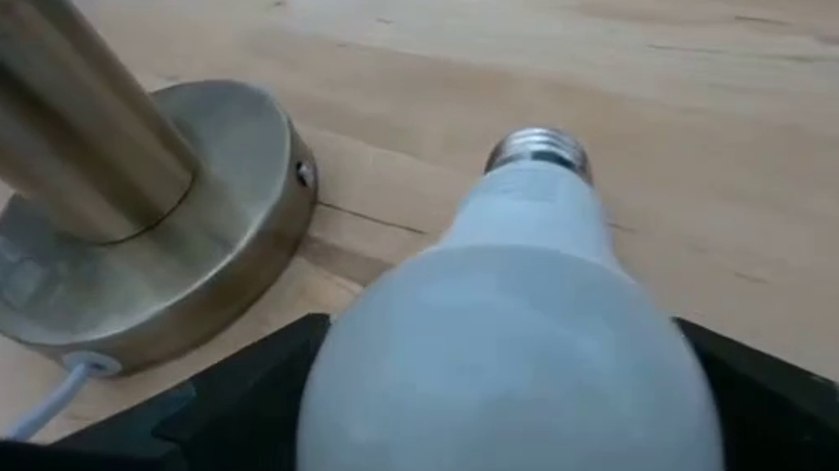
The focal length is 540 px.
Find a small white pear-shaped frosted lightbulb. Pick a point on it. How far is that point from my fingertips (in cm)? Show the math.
Where the fingertips would meet: pixel (499, 332), depth ≈ 10.9 cm
Small white pear-shaped frosted lightbulb: pixel (506, 418), depth ≈ 5.9 cm
Ahead = object depth - fingertip depth = 5.9 - 10.9 = -5.0 cm
Right of the fingertips ≈ -0.4 cm
Down from the fingertips ≈ 0.1 cm
Distance = √(ahead² + right² + down²) = √((-5.0)² + (-0.4)² + 0.1²) = 5.0 cm
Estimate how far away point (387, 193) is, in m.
0.156
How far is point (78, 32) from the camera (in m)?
0.117
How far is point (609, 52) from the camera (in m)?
0.170
